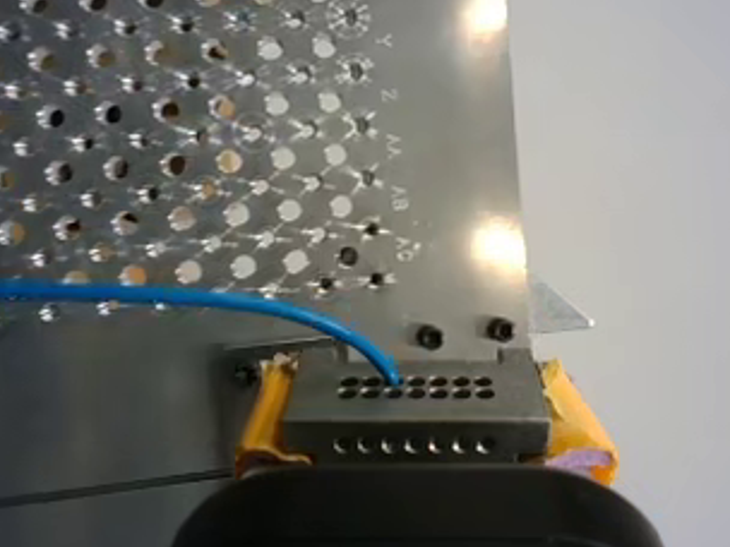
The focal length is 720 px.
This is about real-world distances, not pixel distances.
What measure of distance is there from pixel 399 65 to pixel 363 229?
64 mm

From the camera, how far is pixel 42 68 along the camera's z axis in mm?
267

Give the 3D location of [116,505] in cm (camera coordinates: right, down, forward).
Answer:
(-9.5, 8.9, 28.1)

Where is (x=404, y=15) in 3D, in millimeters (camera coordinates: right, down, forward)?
(15, -98, 278)

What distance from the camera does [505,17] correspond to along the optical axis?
0.282m

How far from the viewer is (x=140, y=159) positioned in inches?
10.68

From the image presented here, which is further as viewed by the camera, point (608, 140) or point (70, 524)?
point (608, 140)

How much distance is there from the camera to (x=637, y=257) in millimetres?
321

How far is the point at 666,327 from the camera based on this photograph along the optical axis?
328 mm

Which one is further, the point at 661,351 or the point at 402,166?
the point at 661,351

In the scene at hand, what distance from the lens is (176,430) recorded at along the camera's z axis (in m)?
0.281

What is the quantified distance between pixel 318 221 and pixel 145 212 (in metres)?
0.064

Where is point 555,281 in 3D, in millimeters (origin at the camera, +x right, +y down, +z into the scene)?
(84, 4, 315)

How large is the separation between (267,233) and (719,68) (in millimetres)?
211

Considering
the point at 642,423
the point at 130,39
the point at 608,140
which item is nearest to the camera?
the point at 130,39

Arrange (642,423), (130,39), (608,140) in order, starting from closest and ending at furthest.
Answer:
(130,39) < (608,140) < (642,423)

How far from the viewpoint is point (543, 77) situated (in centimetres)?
30.6

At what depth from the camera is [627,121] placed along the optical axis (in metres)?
0.313

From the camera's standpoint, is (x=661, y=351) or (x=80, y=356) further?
(x=661, y=351)

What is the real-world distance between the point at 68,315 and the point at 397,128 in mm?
142

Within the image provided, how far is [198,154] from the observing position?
0.274m

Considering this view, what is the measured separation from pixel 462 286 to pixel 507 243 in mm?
26

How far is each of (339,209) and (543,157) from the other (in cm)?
9.5
